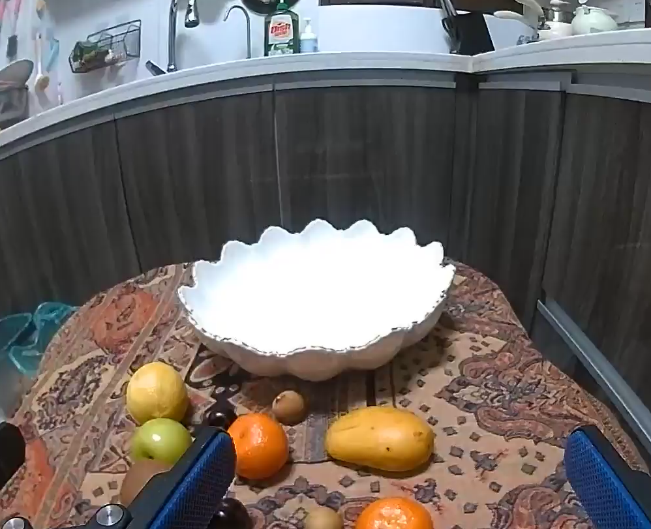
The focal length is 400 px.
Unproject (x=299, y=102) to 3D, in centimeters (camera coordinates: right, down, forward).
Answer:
(-6.6, -35.2, 83.1)

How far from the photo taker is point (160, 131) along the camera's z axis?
0.852 meters

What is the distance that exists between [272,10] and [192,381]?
125.2 cm

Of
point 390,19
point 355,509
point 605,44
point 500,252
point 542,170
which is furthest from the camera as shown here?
point 390,19

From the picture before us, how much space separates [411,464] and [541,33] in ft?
4.489

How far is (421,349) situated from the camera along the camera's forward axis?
378mm

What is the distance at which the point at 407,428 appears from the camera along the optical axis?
24.6 cm

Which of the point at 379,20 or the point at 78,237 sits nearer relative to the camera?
the point at 78,237

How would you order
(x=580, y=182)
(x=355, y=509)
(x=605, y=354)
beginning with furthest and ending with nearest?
(x=580, y=182) > (x=605, y=354) > (x=355, y=509)

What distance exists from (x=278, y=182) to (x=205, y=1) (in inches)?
34.21

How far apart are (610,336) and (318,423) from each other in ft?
1.156

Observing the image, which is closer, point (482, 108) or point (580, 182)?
point (580, 182)

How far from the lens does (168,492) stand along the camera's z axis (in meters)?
0.075

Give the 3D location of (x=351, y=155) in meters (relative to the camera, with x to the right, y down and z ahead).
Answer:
(0.051, -0.243, 0.875)

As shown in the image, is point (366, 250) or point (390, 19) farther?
point (390, 19)

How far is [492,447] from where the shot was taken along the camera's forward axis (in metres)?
0.254

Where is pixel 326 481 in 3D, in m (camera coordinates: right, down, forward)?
(-0.004, 0.148, 0.250)

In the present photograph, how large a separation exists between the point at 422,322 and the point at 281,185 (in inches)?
25.56

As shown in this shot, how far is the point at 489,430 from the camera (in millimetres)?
269

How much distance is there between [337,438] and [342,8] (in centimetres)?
138.4

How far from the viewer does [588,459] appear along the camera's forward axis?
0.076 meters

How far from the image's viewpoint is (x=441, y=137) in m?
0.852

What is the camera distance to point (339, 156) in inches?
34.56
